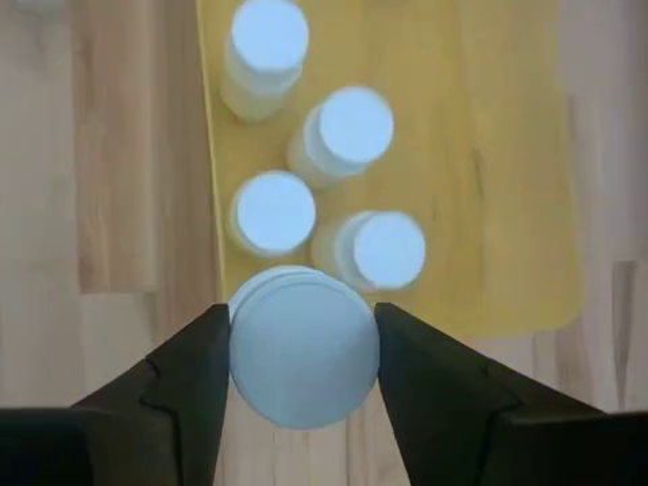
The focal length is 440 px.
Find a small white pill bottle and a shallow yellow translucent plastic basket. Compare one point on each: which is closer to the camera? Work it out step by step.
Small white pill bottle: pixel (269, 33), depth: about 19.9 cm
Shallow yellow translucent plastic basket: pixel (455, 56), depth: about 29.1 cm
Depths: 19.9 < 29.1
Closer to the camera: small white pill bottle
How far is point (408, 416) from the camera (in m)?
0.09
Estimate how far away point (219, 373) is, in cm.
8.6
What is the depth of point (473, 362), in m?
0.07
